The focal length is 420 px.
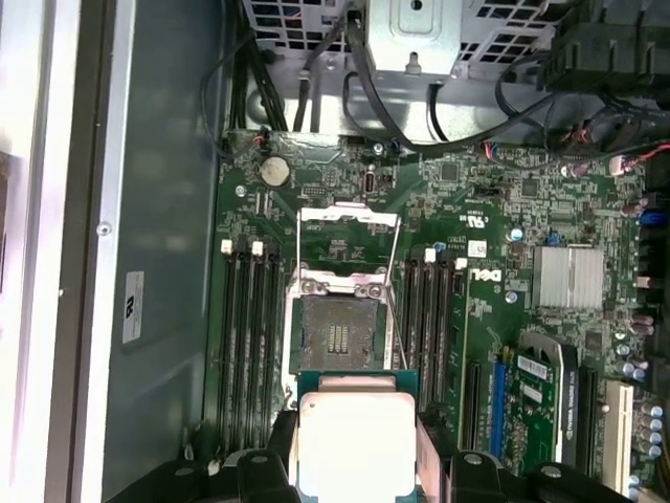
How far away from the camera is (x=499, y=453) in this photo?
0.283 metres

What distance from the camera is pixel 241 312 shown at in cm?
28.8

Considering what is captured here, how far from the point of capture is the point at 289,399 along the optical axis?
0.288 meters

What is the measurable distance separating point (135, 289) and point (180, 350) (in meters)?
0.078

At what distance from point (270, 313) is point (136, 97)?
0.562ft

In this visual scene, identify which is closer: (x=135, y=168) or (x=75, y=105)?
(x=75, y=105)

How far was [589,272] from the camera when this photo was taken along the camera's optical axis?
0.939 feet

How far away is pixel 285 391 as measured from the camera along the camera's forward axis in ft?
0.945

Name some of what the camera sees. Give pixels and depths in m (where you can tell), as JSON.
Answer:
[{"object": "motherboard", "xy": [471, 315]}, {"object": "cpu", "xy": [355, 441], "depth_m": 0.150}]

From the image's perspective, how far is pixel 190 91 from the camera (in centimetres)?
22.8

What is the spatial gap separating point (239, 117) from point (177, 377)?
18.7 cm

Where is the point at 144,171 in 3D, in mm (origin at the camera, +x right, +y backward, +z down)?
(-79, -173, -36)

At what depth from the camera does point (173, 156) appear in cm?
21.0

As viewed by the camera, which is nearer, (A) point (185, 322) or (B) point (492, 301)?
(A) point (185, 322)

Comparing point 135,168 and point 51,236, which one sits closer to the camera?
point 135,168

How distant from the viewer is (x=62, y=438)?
13.7cm

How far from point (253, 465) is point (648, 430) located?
0.309 metres

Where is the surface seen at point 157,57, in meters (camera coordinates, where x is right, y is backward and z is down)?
(-0.074, -0.173, -0.084)
